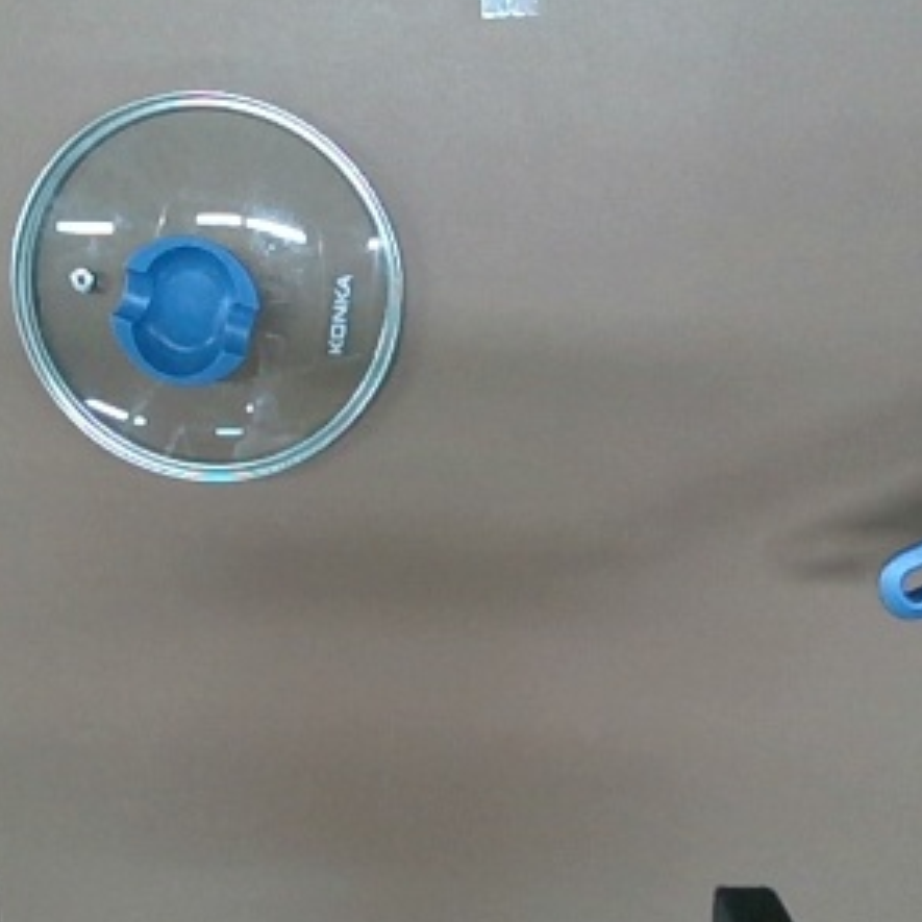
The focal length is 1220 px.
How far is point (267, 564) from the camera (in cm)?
57.1
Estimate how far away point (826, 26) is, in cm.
50.8
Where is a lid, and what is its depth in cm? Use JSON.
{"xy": [201, 248], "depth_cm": 48.3}
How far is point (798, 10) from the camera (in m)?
0.506
